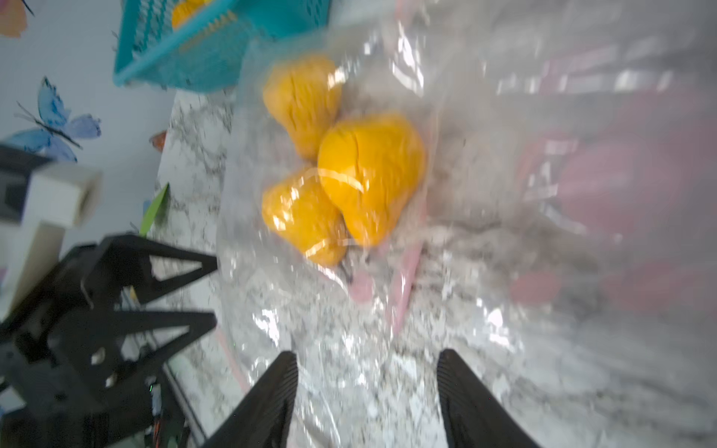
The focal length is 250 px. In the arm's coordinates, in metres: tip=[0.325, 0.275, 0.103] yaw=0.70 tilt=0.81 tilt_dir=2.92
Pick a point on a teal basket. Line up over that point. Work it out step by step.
Teal basket: at (190, 58)
Where the gripper would land: (436, 319)
Error right in the picture ≈ -0.237 m
Error up in the picture ≈ 0.243 m
Picture right, in the arm's axes = (cos(yaw), sin(yaw)) = (cos(0.70), sin(0.70)) = (0.765, 0.644)
Picture up, in the arm's axes = (-sin(yaw), cos(yaw)) = (-0.644, 0.765)
Move = error right * picture right + error up * picture up = -0.237 * (0.765, 0.644) + 0.243 * (-0.644, 0.765) = (-0.338, 0.033) m
Target = tip + move = (0.325, 0.275) + (-0.338, 0.033) = (-0.013, 0.308) m
Length of the move = sqrt((-0.338)^2 + 0.033^2) = 0.340 m
Lined up to begin with (within 0.02 m)? 0.340 >= 0.02, so no
